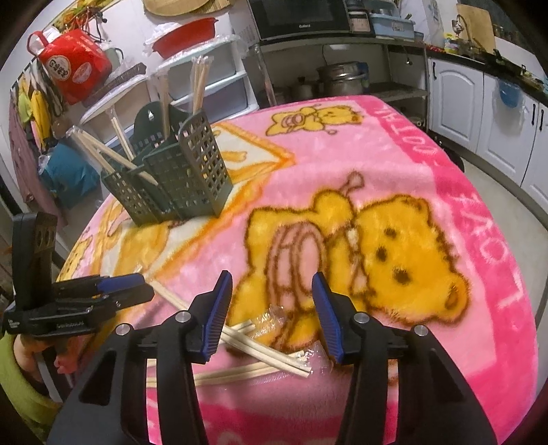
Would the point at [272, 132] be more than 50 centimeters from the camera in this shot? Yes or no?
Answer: No
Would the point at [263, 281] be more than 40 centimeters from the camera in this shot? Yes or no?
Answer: No
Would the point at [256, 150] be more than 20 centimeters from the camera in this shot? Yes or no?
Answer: Yes
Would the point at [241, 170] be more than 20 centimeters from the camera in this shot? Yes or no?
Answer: Yes
